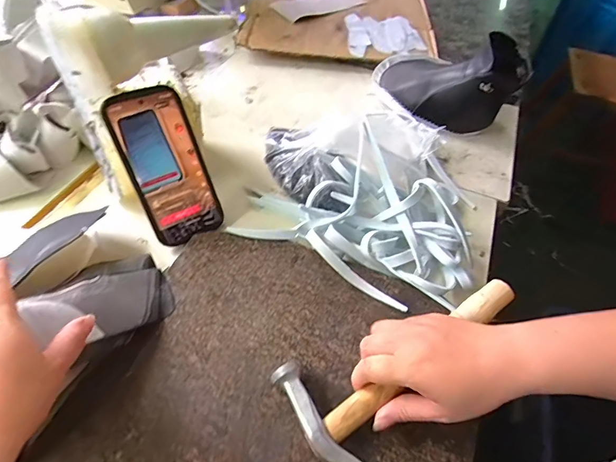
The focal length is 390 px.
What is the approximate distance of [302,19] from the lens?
78.6 centimetres

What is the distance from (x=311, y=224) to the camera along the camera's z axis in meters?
0.466

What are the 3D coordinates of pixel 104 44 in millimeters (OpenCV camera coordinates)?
(-200, -183, 388)

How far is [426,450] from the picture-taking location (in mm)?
333

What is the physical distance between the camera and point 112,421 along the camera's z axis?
1.103 ft

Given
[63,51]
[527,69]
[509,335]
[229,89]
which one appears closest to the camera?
[509,335]

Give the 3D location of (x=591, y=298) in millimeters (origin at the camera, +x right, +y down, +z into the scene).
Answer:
(950, 224, 1277)

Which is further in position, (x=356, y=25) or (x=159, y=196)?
(x=356, y=25)

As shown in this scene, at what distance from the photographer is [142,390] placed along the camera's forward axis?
13.92 inches

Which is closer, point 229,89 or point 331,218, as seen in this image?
point 331,218

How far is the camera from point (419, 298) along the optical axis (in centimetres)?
42.1

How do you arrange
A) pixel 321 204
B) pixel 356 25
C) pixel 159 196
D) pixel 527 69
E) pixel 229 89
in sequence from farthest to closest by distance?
pixel 356 25
pixel 229 89
pixel 527 69
pixel 321 204
pixel 159 196

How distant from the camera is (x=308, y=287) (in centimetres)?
42.6

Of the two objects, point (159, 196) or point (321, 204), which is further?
point (321, 204)

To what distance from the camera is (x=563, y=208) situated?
4.412 feet

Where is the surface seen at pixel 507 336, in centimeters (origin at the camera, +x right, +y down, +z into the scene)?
(15.6, 8.2, 29.9)

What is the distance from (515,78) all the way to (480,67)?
0.200ft

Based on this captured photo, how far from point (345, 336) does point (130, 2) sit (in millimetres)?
791

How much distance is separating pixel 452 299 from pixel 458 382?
0.568ft

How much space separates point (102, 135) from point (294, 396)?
1.096 ft

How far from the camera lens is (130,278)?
40.7 cm

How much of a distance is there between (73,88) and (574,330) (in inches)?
19.56

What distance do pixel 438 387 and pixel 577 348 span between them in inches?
4.16
